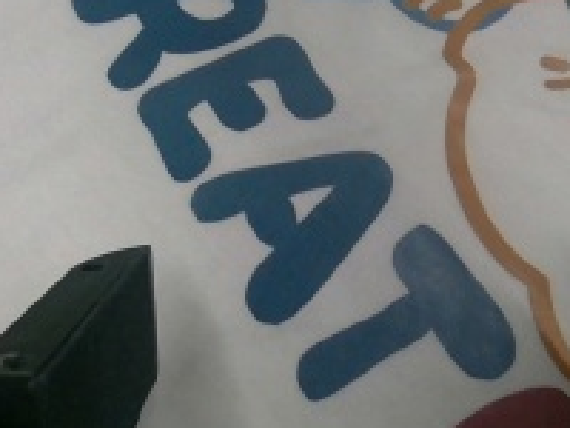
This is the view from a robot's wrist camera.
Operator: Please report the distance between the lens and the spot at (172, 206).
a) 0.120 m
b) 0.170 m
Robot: a) 0.120 m
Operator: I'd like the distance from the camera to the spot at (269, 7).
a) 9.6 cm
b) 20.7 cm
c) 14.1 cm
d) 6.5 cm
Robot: c) 14.1 cm
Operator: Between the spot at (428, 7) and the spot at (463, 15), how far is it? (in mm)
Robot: 8 mm
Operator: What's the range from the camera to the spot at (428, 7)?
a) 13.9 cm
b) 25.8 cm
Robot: a) 13.9 cm
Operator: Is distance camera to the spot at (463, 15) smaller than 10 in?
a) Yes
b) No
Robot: a) Yes
